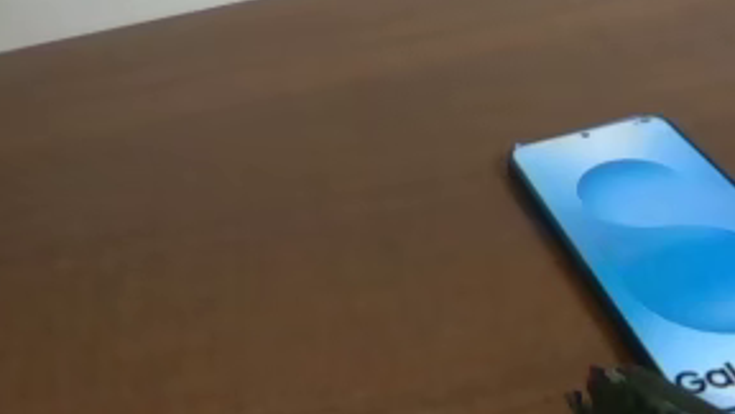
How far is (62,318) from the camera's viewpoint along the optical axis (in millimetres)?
357

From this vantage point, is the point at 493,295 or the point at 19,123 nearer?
the point at 493,295

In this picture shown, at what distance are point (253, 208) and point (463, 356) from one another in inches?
5.21

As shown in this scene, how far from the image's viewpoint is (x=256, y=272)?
1.214 feet

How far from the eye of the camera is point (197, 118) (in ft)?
1.567

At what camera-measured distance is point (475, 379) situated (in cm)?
31.4

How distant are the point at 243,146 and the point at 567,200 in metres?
0.171

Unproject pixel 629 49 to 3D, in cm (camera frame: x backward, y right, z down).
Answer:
(-48.4, 14.2, -8.8)

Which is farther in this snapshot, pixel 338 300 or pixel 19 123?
pixel 19 123

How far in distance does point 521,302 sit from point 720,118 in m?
0.155

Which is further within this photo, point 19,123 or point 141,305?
point 19,123

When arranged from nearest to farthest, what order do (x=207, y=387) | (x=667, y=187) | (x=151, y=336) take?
(x=207, y=387) → (x=151, y=336) → (x=667, y=187)

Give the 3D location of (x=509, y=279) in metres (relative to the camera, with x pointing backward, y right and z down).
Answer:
(-0.352, 0.054, 0.028)

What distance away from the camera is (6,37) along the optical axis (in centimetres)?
58.7

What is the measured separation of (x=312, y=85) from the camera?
0.492m

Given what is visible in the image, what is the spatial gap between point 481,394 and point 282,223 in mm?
129

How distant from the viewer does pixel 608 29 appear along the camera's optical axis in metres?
0.505

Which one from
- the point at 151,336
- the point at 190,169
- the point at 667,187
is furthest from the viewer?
the point at 190,169

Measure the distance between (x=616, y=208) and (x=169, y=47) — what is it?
0.324 meters

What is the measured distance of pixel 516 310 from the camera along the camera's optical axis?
1.109 feet

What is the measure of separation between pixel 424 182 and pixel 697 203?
0.374ft

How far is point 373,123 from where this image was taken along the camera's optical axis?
454mm

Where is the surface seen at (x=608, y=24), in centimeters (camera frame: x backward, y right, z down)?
(-50.8, 13.9, -10.8)
